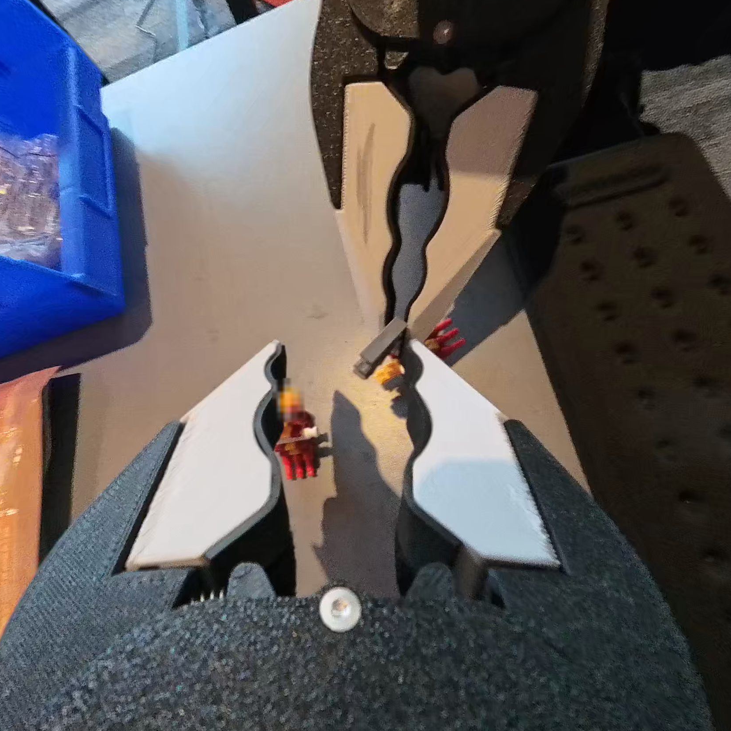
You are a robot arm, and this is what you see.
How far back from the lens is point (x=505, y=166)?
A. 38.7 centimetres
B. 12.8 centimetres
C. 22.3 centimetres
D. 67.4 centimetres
B.
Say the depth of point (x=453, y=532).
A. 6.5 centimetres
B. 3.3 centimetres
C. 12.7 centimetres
A.
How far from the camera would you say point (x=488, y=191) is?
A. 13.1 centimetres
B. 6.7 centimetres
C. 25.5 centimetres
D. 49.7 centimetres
A.
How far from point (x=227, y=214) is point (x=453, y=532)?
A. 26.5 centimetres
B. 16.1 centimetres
A.
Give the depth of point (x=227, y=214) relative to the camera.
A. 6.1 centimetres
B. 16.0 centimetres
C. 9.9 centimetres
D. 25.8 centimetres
D.
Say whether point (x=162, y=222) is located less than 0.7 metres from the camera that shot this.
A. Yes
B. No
A.
